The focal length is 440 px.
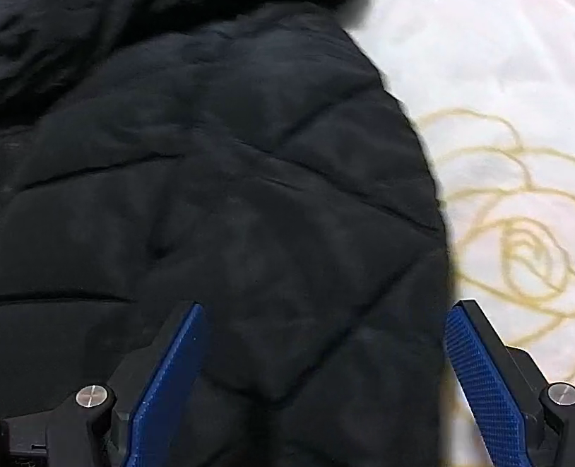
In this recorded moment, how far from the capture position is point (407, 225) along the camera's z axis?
166 millimetres

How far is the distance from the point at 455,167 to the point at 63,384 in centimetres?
22.3

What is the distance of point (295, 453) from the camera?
134mm

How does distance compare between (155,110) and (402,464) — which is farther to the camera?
(155,110)

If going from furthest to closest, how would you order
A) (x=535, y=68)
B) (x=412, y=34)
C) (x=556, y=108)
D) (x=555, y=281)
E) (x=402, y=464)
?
(x=412, y=34) > (x=535, y=68) > (x=556, y=108) > (x=555, y=281) > (x=402, y=464)

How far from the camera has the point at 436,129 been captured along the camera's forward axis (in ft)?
0.76

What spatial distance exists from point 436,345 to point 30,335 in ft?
0.62

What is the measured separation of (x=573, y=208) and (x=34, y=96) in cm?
37.0

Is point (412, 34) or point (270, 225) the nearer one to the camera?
point (270, 225)

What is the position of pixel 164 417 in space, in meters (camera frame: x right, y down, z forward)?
(-0.026, 0.039, 0.084)

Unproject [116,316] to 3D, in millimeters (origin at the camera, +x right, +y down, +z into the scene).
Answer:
(-79, 39, 189)

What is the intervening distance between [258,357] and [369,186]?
0.272 ft

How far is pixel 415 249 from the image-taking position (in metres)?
0.16

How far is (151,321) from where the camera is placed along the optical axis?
183 millimetres

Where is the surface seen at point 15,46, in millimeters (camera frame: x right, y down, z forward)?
(-228, -146, 283)

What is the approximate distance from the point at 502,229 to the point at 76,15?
13.26 inches

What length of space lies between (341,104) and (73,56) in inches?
8.56

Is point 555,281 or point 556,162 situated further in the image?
point 556,162

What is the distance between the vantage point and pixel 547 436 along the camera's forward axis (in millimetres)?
66

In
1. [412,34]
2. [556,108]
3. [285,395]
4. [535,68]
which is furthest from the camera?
[412,34]

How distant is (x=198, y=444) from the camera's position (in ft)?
0.47

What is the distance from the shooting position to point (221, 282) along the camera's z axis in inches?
7.05

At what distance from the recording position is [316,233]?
17.3 centimetres
